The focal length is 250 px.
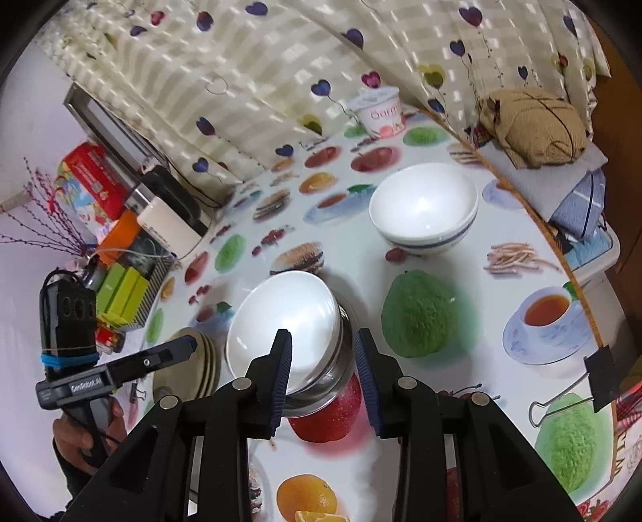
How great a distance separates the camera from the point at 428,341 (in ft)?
0.651

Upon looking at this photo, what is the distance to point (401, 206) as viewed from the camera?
25.4 centimetres

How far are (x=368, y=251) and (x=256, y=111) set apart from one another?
0.462 meters

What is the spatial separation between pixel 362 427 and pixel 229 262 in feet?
1.225

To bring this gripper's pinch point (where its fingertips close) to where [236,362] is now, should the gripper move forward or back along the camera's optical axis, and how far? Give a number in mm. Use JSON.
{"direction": "forward", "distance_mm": 72}

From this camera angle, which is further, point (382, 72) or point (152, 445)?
point (382, 72)

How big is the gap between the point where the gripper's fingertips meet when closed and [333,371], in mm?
56

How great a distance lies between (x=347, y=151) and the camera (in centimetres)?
48.4

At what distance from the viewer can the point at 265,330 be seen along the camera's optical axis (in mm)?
218

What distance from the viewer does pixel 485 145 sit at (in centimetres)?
48.9

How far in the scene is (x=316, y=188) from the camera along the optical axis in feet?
1.460

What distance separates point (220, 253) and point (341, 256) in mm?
298

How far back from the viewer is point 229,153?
609 mm

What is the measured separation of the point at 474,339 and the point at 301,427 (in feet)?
0.589

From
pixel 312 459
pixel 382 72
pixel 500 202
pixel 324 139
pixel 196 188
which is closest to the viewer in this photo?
pixel 312 459

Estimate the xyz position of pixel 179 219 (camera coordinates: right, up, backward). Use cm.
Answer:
(-33.9, 12.7, -51.2)

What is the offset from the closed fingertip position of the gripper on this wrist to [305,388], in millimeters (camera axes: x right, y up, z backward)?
(-12, -47, -34)

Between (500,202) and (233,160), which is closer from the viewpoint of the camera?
(500,202)

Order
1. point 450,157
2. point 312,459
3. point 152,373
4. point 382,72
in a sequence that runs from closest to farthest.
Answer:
point 312,459 < point 450,157 < point 152,373 < point 382,72

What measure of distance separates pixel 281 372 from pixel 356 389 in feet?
0.470

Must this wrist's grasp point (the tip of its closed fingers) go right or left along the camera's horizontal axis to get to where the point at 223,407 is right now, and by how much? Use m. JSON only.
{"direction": "left", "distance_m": 0.031}

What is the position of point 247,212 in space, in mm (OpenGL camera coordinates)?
(-169, 139, -543)

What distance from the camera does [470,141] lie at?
0.492 metres

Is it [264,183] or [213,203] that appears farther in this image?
[213,203]

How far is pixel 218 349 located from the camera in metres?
0.328

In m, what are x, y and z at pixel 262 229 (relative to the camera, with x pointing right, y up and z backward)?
(-0.110, 0.083, -0.455)

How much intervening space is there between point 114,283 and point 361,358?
28.94 inches
